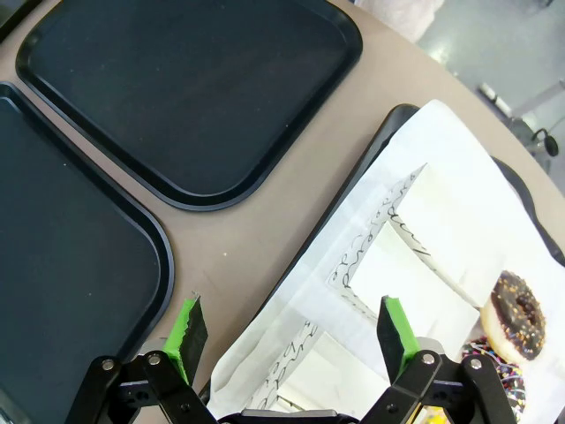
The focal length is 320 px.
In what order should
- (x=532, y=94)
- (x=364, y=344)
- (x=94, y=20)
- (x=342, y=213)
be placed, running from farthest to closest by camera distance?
1. (x=532, y=94)
2. (x=94, y=20)
3. (x=342, y=213)
4. (x=364, y=344)

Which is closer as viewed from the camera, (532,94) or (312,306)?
(312,306)

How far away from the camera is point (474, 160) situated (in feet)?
0.909

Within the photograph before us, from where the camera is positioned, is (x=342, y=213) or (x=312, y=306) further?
(x=342, y=213)

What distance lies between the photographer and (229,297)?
0.247m

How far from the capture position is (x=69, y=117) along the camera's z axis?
0.252 m

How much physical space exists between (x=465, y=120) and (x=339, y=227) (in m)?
0.211

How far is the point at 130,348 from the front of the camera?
8.87 inches

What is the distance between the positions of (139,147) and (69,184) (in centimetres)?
7.5

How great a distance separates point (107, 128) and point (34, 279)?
0.155m

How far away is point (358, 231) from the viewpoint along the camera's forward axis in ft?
0.793

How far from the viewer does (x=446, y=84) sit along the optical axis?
31.2cm

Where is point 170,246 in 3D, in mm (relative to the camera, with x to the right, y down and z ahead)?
(-91, 23, 246)

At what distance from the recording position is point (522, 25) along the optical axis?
137.5 centimetres

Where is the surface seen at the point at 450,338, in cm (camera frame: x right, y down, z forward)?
(13.4, 9.6, 21.8)

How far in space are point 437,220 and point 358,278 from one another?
0.083 m

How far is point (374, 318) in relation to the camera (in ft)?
0.741

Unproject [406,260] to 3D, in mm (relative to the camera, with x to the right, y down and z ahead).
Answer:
(97, 33, 237)

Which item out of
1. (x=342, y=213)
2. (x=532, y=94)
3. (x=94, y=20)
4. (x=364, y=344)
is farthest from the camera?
(x=532, y=94)

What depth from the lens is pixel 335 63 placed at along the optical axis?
0.295 meters

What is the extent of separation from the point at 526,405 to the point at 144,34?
557 millimetres

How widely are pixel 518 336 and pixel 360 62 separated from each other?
1.025ft

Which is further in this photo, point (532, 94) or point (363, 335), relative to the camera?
point (532, 94)
